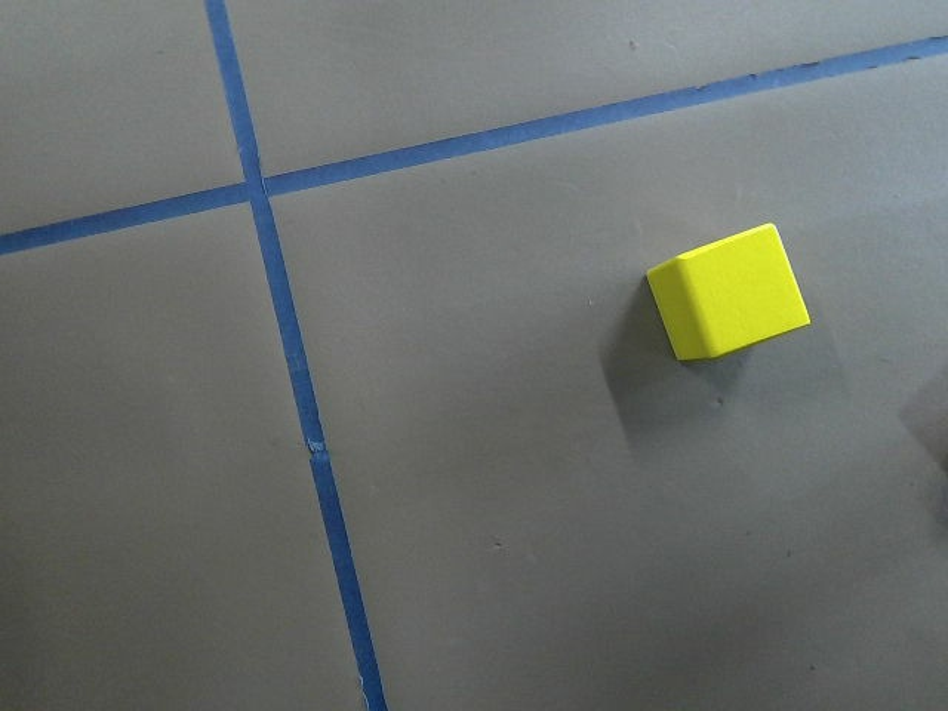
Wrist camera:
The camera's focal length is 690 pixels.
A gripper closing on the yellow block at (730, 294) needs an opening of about 2.5 inches.
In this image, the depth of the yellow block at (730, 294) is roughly 12.1 inches.
